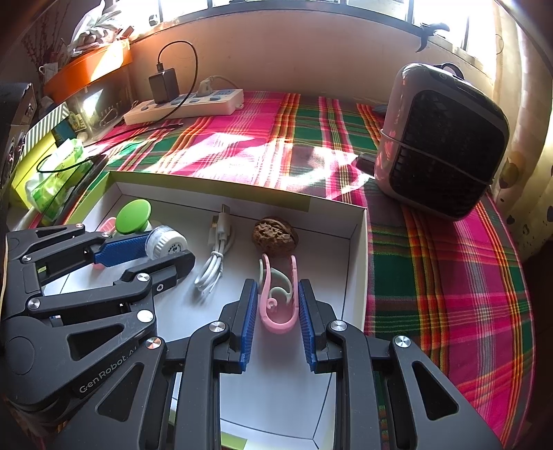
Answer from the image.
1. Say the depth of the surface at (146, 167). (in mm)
around 218 mm
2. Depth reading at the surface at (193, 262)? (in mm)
around 132 mm
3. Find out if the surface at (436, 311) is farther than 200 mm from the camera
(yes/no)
no
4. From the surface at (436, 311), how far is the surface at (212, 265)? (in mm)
around 167 mm
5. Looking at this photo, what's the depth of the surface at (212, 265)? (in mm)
around 133 mm
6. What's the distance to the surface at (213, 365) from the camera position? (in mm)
around 61 mm
